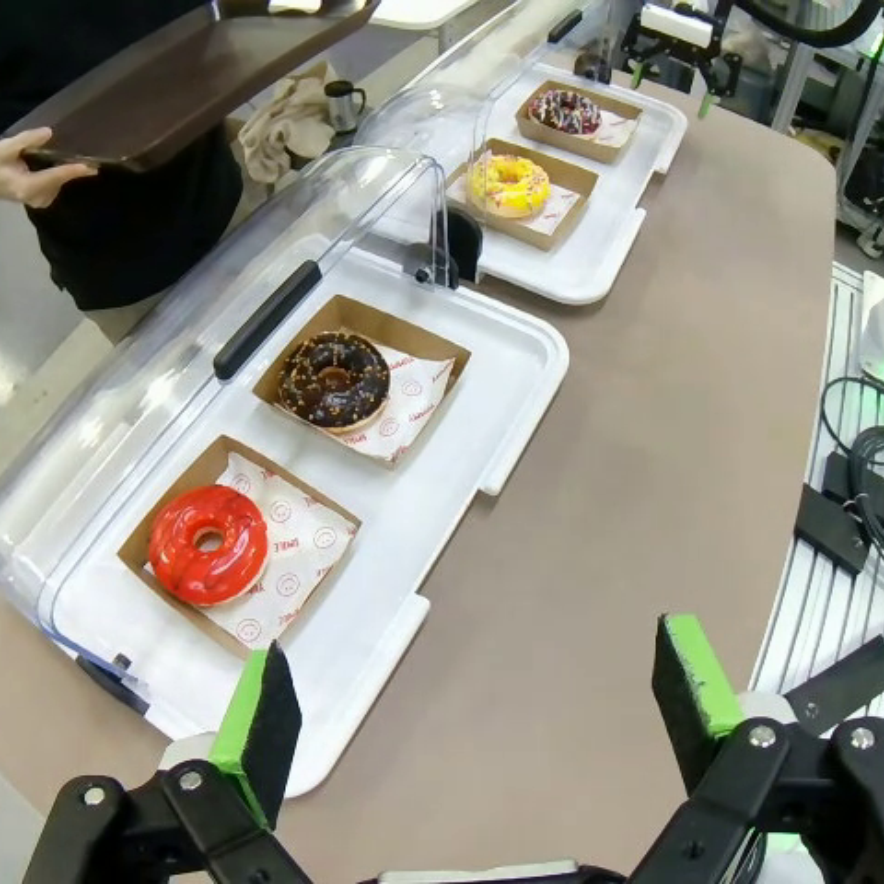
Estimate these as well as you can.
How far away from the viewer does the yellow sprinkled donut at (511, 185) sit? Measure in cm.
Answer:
69.7 cm from the camera.
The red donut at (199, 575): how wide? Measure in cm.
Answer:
Maybe 8.7 cm.
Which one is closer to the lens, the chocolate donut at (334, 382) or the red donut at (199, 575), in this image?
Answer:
The red donut, I think.
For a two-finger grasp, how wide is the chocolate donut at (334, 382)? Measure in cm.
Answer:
Best guess: 9.3 cm.
